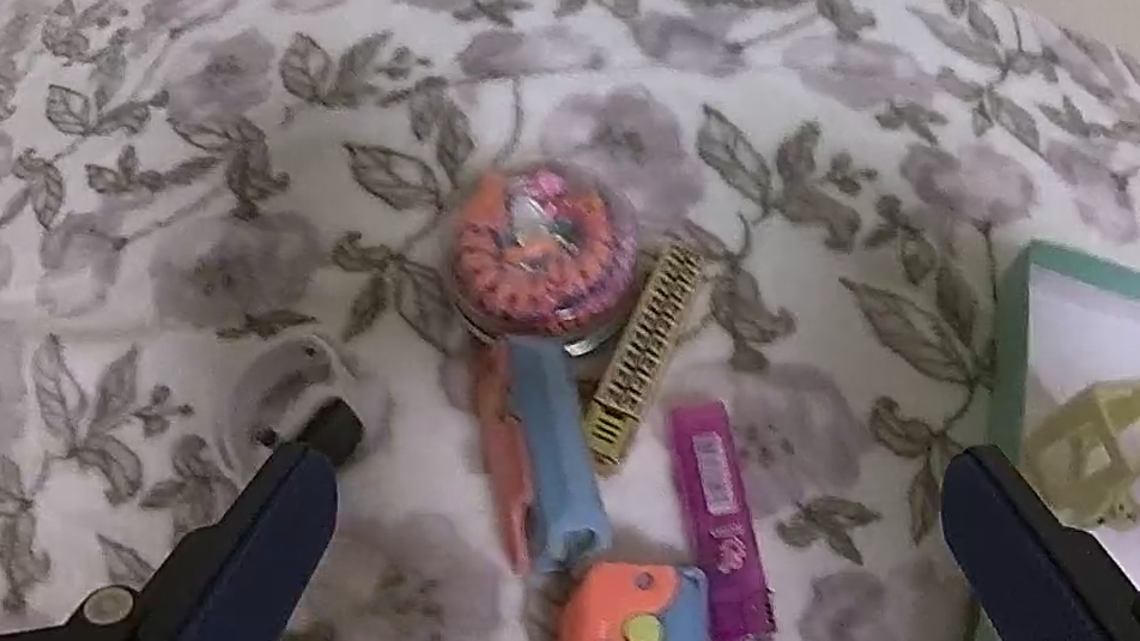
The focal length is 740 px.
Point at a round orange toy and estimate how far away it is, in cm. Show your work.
Position in the image: (543, 259)
Opposite edges: (450, 254), (638, 254)
Size in the image = 638 - 450 = 188 px
True size ≈ 6.4 cm
Distance from the camera = focal length × true size / size in the image = 740 × 6.4 / 188 = 25.2 cm
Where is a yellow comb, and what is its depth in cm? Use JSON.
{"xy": [647, 361], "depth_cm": 23.7}
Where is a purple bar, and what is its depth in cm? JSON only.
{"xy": [722, 522], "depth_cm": 21.7}
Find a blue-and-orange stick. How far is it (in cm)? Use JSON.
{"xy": [549, 463], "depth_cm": 19.6}
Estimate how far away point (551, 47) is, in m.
0.343
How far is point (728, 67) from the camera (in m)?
0.338
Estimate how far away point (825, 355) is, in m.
0.262
